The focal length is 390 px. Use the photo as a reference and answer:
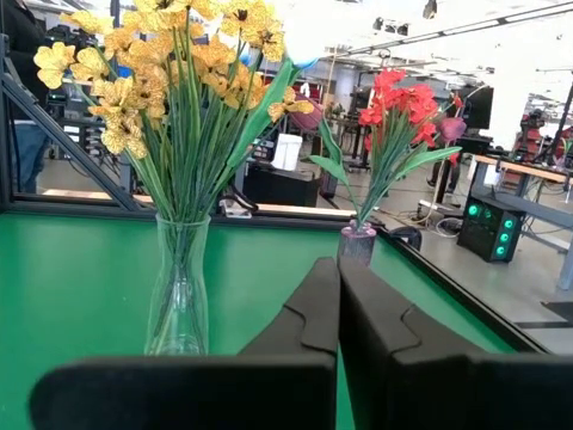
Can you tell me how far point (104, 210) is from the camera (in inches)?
28.30

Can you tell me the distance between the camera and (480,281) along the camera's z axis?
285.7cm

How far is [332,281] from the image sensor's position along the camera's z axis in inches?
3.40

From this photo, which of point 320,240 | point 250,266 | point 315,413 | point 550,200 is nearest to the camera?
point 315,413

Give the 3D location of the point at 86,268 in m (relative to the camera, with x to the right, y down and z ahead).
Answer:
(-0.270, 0.072, 0.525)

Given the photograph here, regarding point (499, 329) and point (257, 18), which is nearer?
point (257, 18)

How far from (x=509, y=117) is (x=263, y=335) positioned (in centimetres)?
445.0

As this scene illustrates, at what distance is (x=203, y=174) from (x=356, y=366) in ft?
0.866

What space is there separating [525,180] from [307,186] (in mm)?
2068

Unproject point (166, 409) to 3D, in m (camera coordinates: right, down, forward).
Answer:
(-0.011, 0.018, 0.035)

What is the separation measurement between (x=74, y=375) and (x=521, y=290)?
3279mm

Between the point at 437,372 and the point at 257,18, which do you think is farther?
the point at 257,18

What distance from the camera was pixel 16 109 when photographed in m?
0.660

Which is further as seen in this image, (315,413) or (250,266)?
(250,266)

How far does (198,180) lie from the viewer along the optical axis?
1.066 feet

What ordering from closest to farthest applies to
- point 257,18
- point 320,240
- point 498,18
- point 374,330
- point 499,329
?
1. point 374,330
2. point 257,18
3. point 499,329
4. point 320,240
5. point 498,18

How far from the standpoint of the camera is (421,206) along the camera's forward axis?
14.381 ft

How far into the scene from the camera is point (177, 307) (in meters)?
0.361

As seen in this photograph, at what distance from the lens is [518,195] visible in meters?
3.447

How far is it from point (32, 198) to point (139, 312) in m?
0.443

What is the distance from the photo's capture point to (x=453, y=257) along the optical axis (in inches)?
128.68

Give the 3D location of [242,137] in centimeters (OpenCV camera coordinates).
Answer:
(-3.4, -6.1, 30.6)

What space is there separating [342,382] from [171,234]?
0.693ft
